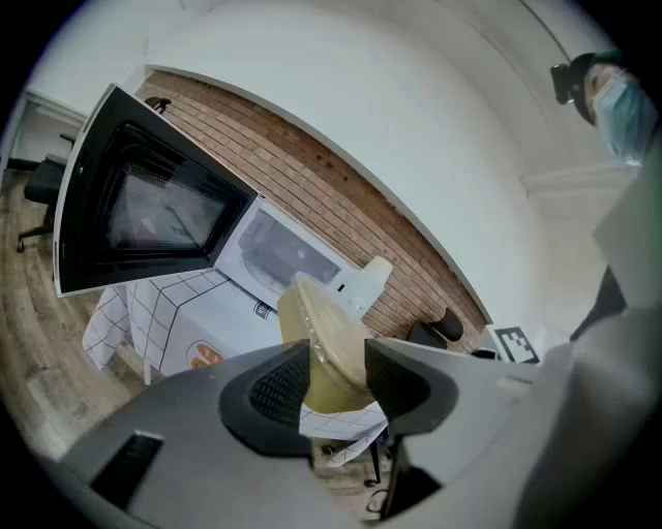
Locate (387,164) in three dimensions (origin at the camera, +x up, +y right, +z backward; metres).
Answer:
(0.507, 0.275, -0.695)

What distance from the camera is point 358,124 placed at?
0.64 m

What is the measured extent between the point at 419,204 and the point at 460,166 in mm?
478

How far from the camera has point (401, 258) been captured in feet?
3.09

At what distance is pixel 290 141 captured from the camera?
2.399ft

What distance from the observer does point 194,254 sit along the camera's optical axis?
28.3 cm

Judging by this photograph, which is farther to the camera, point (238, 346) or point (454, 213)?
point (454, 213)

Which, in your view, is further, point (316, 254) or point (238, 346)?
point (316, 254)

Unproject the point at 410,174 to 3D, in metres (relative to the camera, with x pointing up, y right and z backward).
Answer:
(0.482, 0.410, -0.719)

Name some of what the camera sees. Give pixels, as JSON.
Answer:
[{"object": "food container", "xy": [329, 346]}]

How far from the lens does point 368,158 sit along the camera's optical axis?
2.225 ft

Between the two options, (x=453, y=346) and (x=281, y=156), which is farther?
(x=453, y=346)

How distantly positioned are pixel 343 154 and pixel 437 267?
941 mm

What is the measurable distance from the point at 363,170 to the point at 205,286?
0.82 meters

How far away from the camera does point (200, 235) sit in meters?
0.28

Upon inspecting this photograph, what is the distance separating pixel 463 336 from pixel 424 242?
112.3 cm

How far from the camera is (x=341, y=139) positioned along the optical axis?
25.39 inches

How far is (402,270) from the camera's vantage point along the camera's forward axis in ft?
3.14
